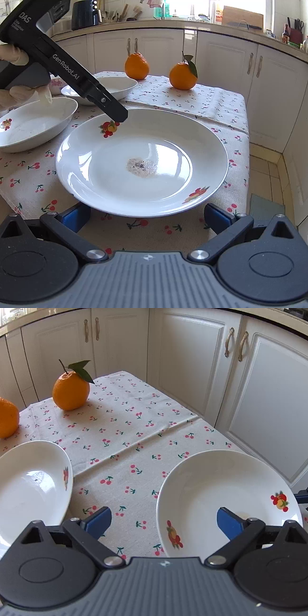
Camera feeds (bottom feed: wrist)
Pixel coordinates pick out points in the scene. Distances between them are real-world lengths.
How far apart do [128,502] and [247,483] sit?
0.530ft

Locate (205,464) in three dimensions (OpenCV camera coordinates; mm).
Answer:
(64, 4, 216)

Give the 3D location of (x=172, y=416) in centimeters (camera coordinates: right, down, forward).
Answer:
(3.4, -8.8, 32.8)

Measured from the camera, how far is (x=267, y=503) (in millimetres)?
198

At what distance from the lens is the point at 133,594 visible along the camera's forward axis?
43 mm

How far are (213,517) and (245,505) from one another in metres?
0.05

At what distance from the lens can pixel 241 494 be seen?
211mm

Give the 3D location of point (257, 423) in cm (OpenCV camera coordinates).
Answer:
(46.3, -18.0, 68.9)

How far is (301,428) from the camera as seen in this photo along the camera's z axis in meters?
0.51

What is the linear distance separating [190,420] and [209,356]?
0.60m

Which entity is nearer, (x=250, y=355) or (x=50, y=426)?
(x=50, y=426)

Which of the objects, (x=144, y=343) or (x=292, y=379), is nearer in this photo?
(x=292, y=379)

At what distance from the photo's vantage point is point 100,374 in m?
0.98

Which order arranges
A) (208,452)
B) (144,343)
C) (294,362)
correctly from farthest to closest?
(144,343) → (294,362) → (208,452)

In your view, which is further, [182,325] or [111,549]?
[182,325]

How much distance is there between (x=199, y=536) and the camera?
0.18 meters

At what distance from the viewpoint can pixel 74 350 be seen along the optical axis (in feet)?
2.50

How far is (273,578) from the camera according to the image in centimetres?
4.0

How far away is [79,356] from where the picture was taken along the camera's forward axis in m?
0.81

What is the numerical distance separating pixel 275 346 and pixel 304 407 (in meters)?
0.25

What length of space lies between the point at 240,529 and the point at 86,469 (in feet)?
0.67

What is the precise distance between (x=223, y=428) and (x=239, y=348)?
44.1cm

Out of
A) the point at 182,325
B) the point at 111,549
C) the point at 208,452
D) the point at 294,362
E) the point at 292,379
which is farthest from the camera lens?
the point at 182,325
